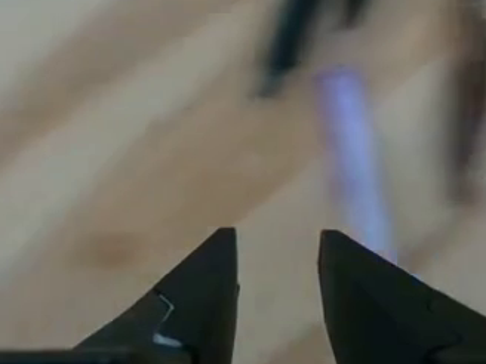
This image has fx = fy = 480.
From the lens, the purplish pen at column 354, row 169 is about 17.9 centimetres away.
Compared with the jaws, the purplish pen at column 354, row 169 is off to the right.
